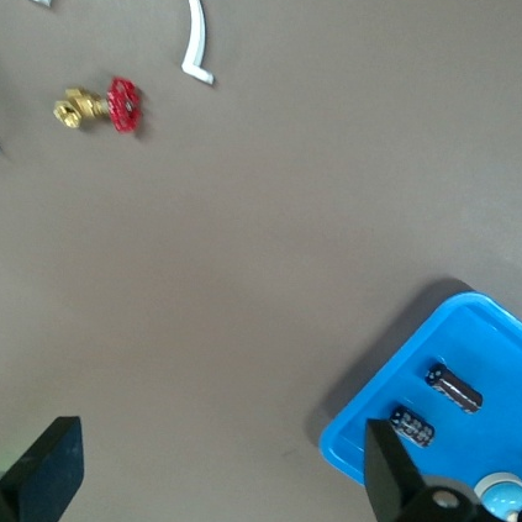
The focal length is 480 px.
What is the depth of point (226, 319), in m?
0.55
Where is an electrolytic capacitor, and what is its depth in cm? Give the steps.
Location: (442, 380)
Edge pixels: (429, 369), (479, 408)
Apparent size = sqrt((479 - 429)^2 + (408 - 369)^2) = 63 px
True size: about 6.9 cm
Distance = focal length * true size / apparent size = 480 * 6.9 / 63 = 52.6 cm
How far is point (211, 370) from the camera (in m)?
0.57
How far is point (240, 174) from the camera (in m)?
0.50
